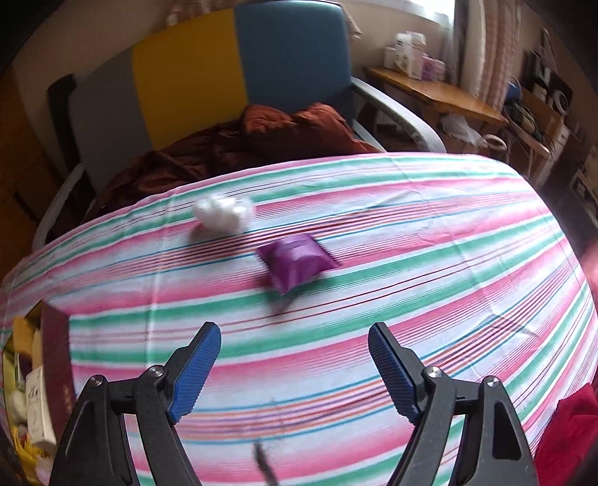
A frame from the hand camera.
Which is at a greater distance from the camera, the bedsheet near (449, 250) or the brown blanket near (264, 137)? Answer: The brown blanket
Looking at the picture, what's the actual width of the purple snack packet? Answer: 0.056 m
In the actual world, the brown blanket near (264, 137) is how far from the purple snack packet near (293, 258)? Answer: 0.330 m
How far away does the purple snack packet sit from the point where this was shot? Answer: 0.203 m
